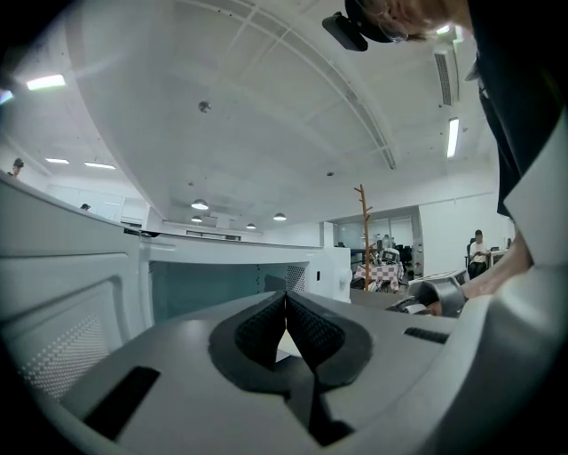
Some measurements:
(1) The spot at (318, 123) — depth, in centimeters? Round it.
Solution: around 243 centimeters
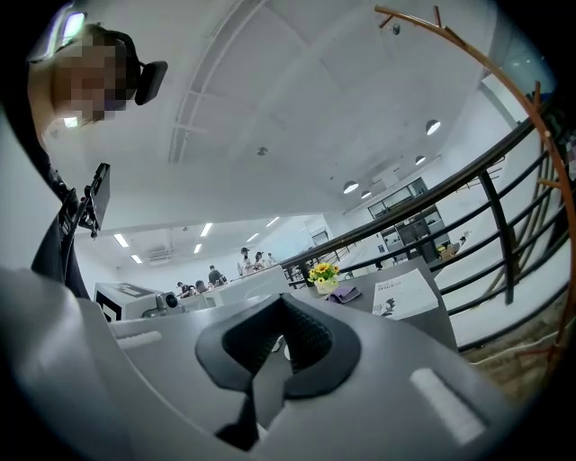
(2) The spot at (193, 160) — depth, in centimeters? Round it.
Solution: around 238 centimeters
